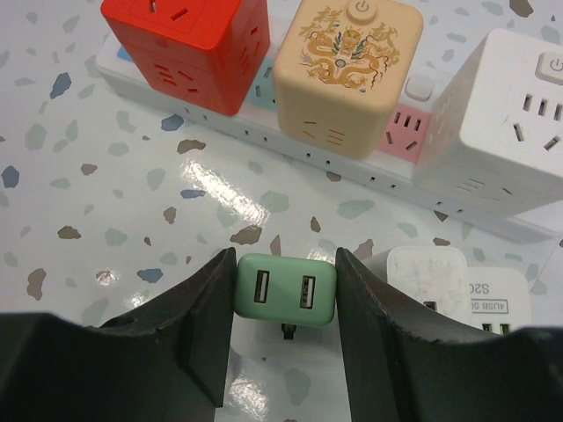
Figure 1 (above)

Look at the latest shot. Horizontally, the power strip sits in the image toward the right.
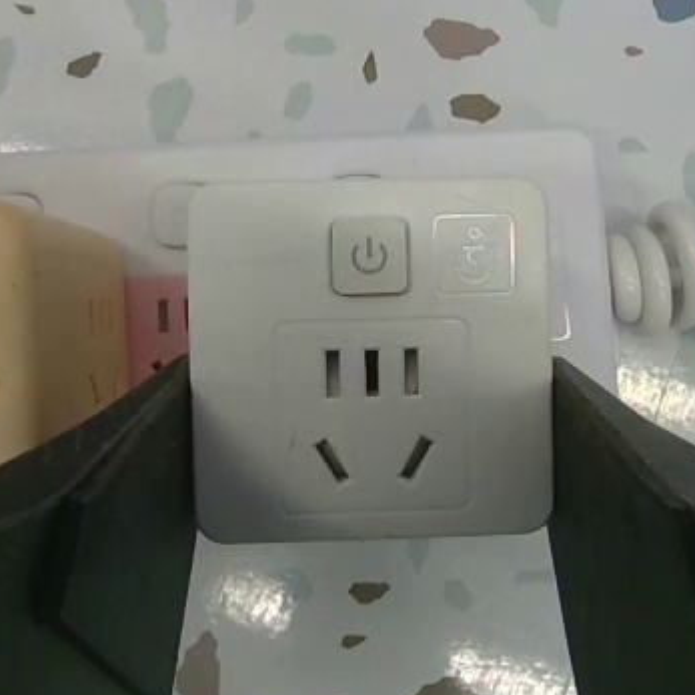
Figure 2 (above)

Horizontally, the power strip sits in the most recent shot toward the left.
